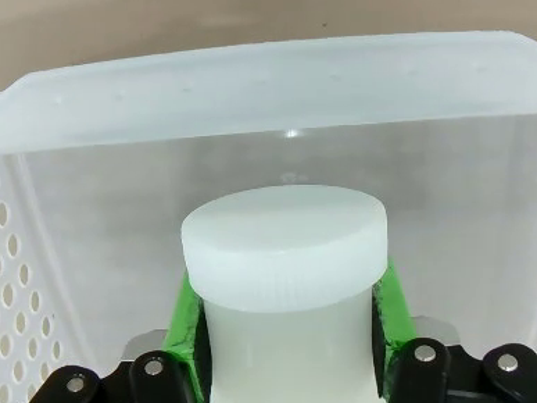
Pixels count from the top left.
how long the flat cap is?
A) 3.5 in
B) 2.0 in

B)

